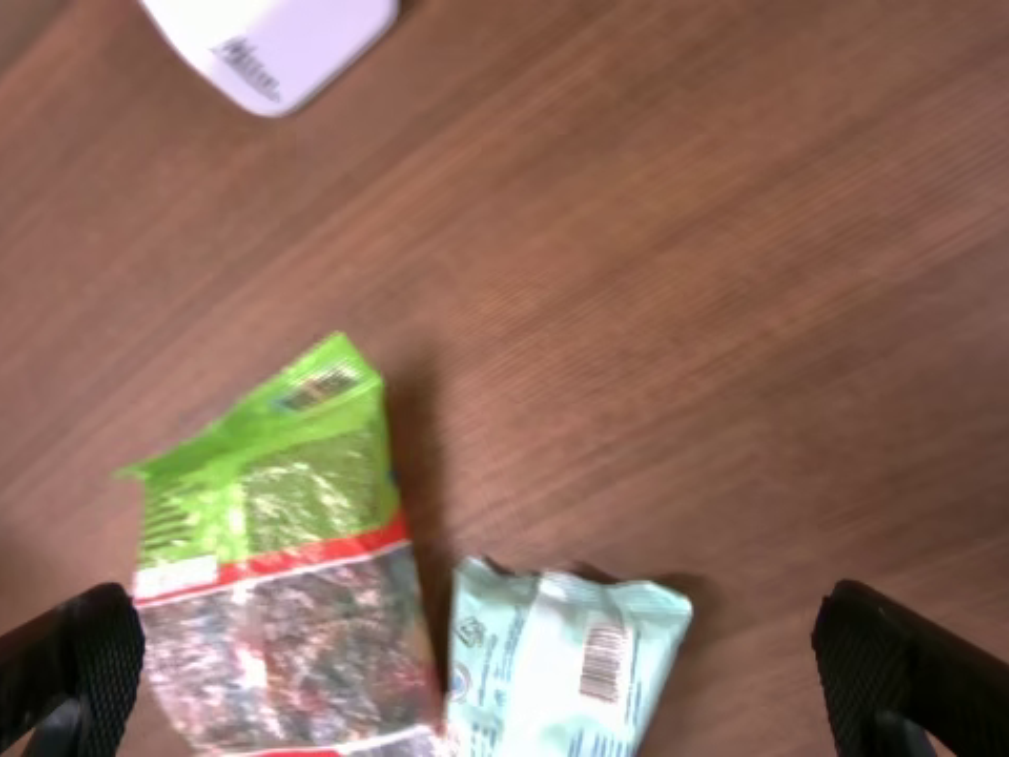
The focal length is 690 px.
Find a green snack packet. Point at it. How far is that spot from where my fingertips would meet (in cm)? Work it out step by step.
Where the fingertips would meet: at (476, 621), depth ≈ 9.5 cm
Green snack packet: at (562, 642), depth ≈ 23.4 cm
Ahead = object depth − fingertip depth = 23.4 − 9.5 = 13.9 cm
Right of the fingertips ≈ 2.8 cm
Down from the fingertips ≈ 5.6 cm
Straight-line distance = √(ahead² + right² + down²) = √(13.9² + 2.8² + 5.6²) = 15.2 cm
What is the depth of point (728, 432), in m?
0.241
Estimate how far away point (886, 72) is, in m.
0.233
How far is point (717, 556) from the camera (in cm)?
23.8
